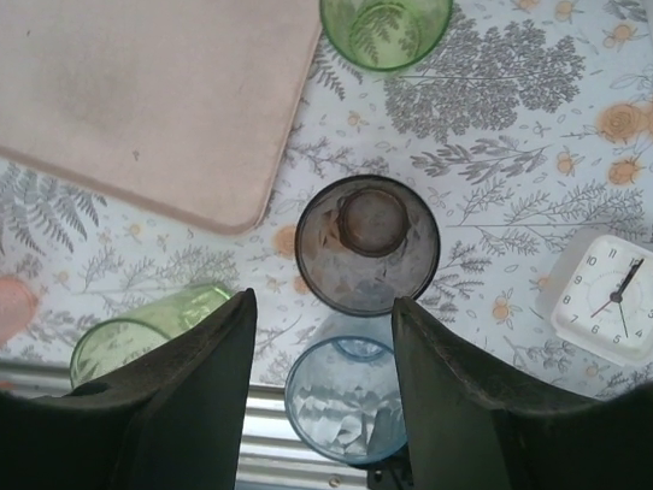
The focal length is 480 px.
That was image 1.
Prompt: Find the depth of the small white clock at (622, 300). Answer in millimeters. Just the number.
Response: 358

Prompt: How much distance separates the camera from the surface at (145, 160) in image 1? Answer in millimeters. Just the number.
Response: 419

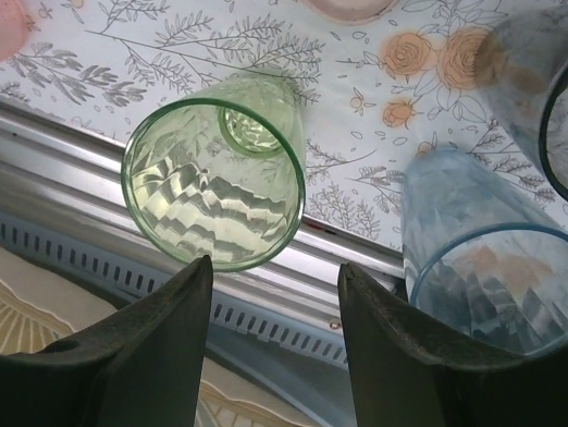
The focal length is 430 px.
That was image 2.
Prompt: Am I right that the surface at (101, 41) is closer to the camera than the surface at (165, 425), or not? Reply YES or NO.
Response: NO

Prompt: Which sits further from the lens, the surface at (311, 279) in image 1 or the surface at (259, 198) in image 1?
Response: surface at (259, 198) in image 1

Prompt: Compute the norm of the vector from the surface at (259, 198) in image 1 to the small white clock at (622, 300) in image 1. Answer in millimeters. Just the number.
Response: 300

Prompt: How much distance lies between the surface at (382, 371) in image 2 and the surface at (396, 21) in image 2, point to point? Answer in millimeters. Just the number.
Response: 248

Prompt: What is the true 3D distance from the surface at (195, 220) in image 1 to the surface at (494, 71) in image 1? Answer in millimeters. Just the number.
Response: 280

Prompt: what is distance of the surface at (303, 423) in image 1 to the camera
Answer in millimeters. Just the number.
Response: 292

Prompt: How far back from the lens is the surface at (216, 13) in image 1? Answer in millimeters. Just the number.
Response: 390

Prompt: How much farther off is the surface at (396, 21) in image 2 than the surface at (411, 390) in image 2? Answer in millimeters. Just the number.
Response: 206

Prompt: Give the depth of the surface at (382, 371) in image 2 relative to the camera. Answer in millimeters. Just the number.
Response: 86

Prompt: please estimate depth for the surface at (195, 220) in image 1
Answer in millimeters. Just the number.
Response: 422

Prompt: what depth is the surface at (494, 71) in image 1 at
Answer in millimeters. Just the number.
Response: 374

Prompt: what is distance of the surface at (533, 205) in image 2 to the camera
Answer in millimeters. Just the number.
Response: 206

